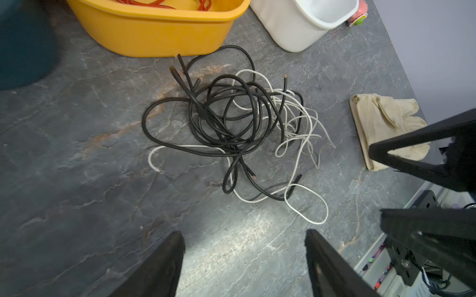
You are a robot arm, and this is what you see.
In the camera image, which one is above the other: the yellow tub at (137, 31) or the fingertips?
the yellow tub at (137, 31)
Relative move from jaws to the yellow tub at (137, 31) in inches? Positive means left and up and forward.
(3.2, 4.1, 3.9)
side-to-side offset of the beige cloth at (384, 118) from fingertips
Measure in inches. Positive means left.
-11.4
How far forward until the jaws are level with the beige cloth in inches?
10.1
